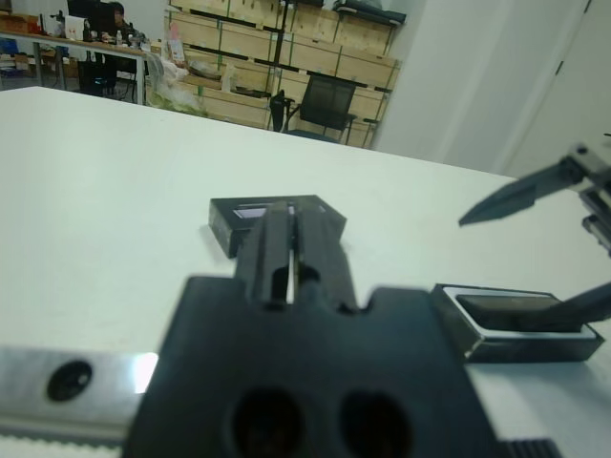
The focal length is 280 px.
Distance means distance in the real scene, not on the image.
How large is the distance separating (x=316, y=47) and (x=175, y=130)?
2.337 meters

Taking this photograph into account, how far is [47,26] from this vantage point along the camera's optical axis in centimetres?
236.7

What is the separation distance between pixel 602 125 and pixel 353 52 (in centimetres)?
179.4

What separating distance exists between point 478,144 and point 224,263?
2.936m

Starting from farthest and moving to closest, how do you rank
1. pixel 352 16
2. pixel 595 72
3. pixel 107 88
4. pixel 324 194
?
pixel 107 88, pixel 352 16, pixel 595 72, pixel 324 194

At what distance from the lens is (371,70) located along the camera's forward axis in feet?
7.863

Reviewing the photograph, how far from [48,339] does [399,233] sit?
30.1 centimetres

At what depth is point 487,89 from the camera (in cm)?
228.3

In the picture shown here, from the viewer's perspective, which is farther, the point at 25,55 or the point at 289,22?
the point at 25,55

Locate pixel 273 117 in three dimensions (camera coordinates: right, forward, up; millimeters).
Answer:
(-121, 2230, 893)

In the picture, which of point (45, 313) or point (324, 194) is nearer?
point (45, 313)

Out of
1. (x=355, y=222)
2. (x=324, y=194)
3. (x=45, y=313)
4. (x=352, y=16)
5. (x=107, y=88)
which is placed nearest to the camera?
(x=45, y=313)

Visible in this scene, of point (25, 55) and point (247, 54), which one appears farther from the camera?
point (25, 55)

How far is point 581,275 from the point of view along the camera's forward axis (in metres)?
0.312

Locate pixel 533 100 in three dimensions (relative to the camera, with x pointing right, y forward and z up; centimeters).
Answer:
(200.6, 226.9, 106.7)

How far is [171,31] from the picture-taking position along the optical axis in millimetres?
2446

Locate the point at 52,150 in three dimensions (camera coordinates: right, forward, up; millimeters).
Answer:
(-272, 320, 92)

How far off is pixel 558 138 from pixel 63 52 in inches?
180.11

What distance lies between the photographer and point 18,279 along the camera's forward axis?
157 millimetres

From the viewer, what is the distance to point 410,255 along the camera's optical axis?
0.899ft

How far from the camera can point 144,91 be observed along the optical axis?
91.98 inches

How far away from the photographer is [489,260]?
0.299 m

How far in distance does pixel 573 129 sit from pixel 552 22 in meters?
0.885
